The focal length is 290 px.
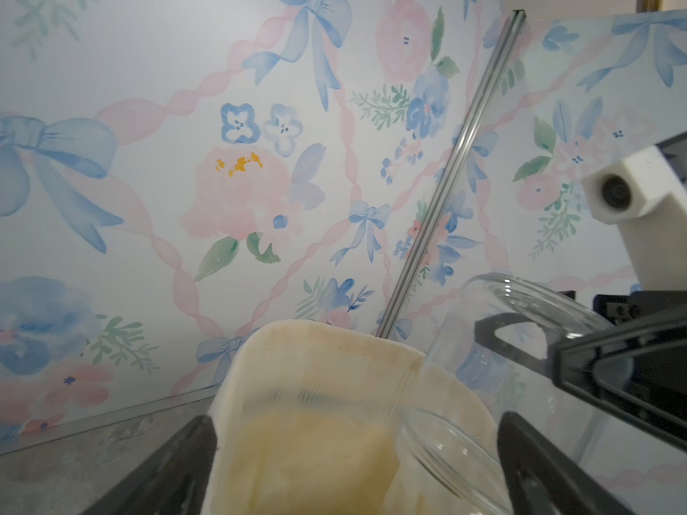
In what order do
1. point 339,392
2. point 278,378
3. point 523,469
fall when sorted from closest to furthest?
1. point 523,469
2. point 278,378
3. point 339,392

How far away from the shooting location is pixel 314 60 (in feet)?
1.562

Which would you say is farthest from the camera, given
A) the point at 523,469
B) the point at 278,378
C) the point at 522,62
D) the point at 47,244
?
the point at 522,62

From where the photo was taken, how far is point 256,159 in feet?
1.573

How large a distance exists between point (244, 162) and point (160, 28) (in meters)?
0.170

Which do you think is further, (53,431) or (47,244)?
(53,431)

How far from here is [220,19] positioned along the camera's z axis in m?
0.382

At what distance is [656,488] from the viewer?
49.3 cm

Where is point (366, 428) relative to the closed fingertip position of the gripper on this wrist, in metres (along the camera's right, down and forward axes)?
(0.025, 0.145, 0.255)

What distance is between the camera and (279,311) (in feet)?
2.091

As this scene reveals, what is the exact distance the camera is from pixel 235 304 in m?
0.559

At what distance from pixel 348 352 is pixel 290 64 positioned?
16.20 inches

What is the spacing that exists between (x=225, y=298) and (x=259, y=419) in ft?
0.951

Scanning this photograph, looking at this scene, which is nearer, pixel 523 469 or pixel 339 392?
pixel 523 469

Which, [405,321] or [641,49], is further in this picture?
[405,321]

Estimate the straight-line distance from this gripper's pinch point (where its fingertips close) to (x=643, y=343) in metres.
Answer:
0.111

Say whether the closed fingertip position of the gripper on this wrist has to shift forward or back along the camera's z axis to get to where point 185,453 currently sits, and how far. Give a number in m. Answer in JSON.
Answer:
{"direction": "back", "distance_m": 0.018}

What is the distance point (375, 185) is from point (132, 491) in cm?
65.2

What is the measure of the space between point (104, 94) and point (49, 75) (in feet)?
0.141

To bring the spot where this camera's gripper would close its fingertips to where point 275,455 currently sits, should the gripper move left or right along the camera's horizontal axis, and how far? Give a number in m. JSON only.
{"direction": "left", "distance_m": 0.082}

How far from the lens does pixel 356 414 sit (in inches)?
13.63

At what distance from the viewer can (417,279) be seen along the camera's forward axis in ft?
2.879

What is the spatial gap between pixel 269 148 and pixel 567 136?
2.134ft

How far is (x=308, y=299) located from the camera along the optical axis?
0.678m

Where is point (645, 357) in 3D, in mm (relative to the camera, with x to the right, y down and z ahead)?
(119, 37, 107)

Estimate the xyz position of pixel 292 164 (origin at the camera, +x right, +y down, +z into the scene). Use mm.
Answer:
(-91, -155, 522)

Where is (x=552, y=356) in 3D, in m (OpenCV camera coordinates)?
(0.083, 0.037, 0.110)
